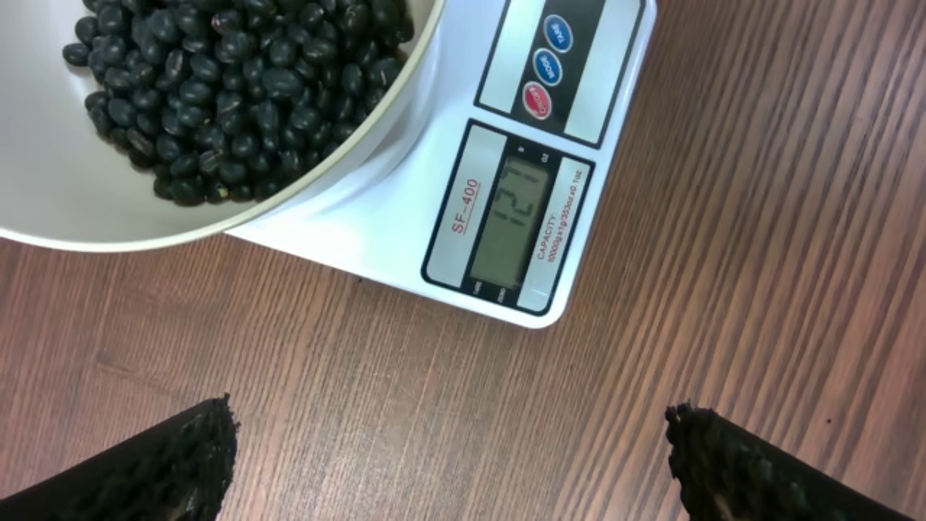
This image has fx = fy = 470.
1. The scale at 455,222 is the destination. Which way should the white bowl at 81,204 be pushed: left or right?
right
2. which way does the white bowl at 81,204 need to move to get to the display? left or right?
right
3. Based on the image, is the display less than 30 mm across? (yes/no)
yes
